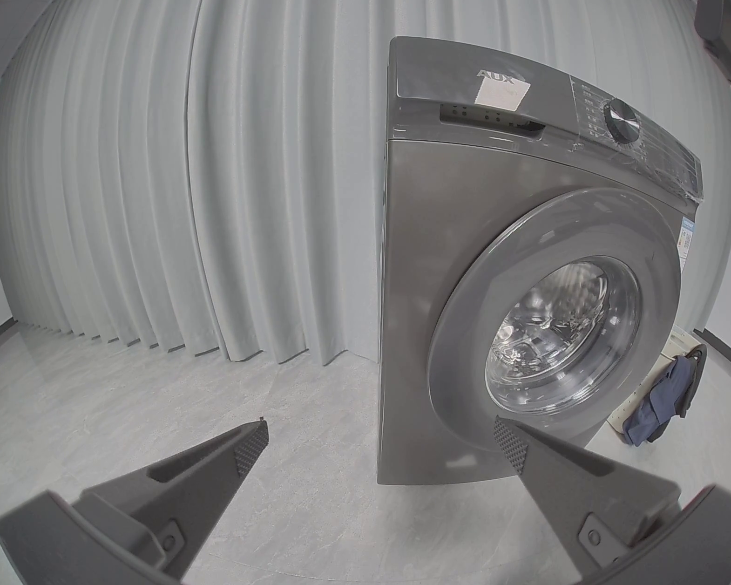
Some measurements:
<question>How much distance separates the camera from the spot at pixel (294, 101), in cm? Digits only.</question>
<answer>61.1</answer>
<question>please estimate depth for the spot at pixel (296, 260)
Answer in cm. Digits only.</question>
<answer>84.4</answer>
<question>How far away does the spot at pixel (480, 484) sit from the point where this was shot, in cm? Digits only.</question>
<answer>49.1</answer>
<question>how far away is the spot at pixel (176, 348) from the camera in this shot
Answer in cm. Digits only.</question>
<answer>103.0</answer>
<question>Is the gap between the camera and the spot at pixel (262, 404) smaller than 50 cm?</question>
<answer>No</answer>
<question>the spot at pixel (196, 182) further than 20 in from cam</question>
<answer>Yes</answer>
